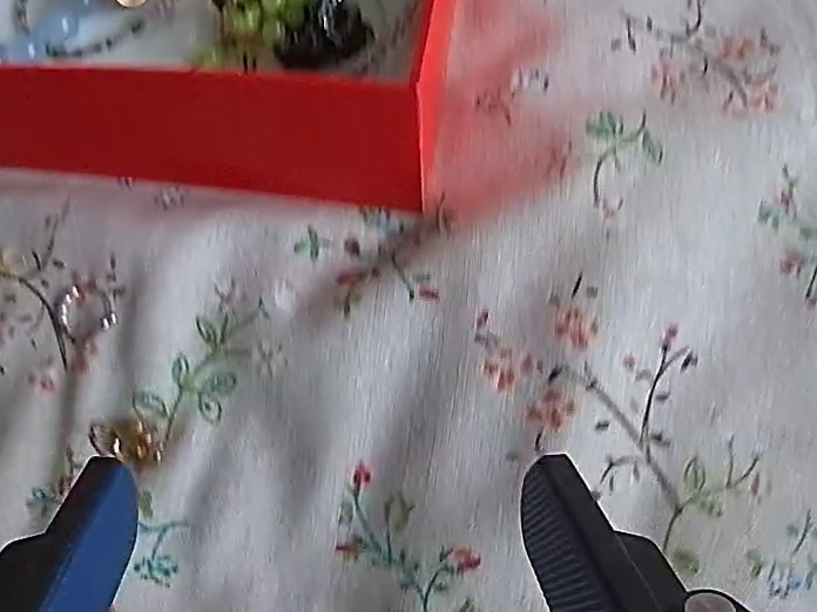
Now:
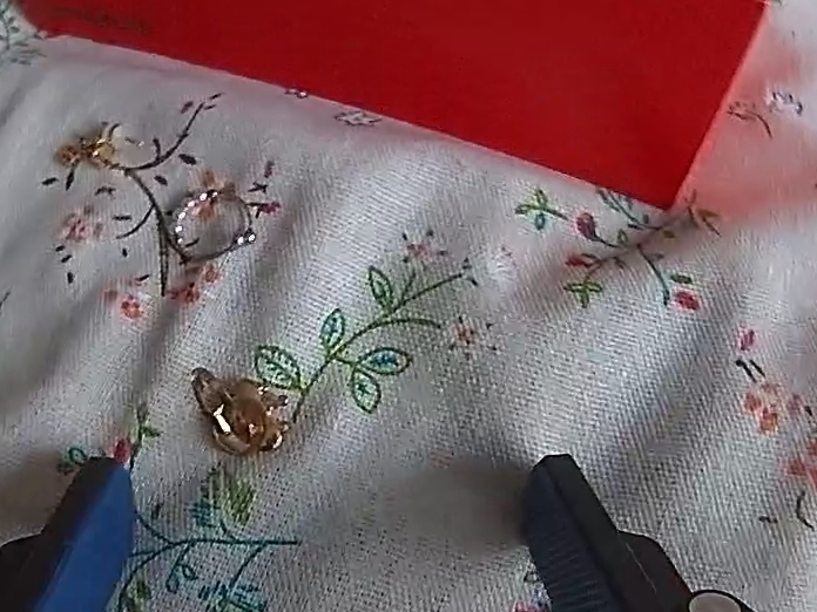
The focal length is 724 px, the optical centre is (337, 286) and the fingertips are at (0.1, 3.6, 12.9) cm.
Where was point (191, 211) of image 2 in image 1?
[70, 303]
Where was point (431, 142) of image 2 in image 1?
[227, 207]
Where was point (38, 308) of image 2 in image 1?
out of view
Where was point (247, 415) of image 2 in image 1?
[134, 443]
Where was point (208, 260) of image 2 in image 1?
[88, 339]
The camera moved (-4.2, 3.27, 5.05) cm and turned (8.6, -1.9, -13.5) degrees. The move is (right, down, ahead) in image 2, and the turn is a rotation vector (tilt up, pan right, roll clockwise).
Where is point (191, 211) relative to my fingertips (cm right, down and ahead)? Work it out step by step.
Same point in image 1: (70, 303)
Lens distortion: small
Corrected for the turn = (70, 303) rotated by (-8.6, 1.9, 13.5) degrees = (85, 351)
Shift in y = 351 − 211 = 140 px
Pixels from centre = 351 − 286 = 65 px
Depth = (focal length × move down − pixels from centre × move ahead) ÷ shift = (724 × 3.27 − 65 × 5.05) ÷ 140 = (2367.48 − 328.25) ÷ 140 = 2039.23 ÷ 140 = 14.6 cm
Right of the camera = (x − centre x) × depth ÷ focal length = (191 − 337) × 14.6 ÷ 724 = -2.9 cm
Down from the camera = (y − centre y) × depth ÷ focal length = (211 − 286) × 14.6 ÷ 724 = -1.5 cm
From the fingertips = (right, down, depth) − fingertips = (-2.9, -1.5, 14.6) − (0.1, 3.6, 12.9) = (-3.0, -5.1, 1.7) cm
Between the fingers? no
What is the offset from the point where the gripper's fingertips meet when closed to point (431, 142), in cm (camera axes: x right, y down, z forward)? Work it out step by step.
Same point in image 1: (227, 207)
Lens distortion: small
Corrected for the turn = (227, 207) rotated by (-8.6, 1.9, 13.5) degrees = (261, 295)
Shift in x = 261 − 431 = -170 px
Pixels from centre = 261 − 337 = -76 px
Depth = (focal length × move right − pixels from centre × move ahead) ÷ shift = (724 × (-4.2) − (-76) × 5.05) ÷ (-170) = (-3040.8 − (-383.8)) ÷ (-170) = -2657 ÷ (-170) = 15.6 cm
Right of the camera = (x − centre x) × depth ÷ focal length = (431 − 337) × 15.6 ÷ 724 = 2.0 cm
Down from the camera = (y − centre y) × depth ÷ focal length = (142 − 286) × 15.6 ÷ 724 = -3.1 cm
From the fingertips = (right, down, depth) − fingertips = (2.0, -3.1, 15.6) − (0.1, 3.6, 12.9) = (1.9, -6.7, 2.7) cm
Between the fingers? no
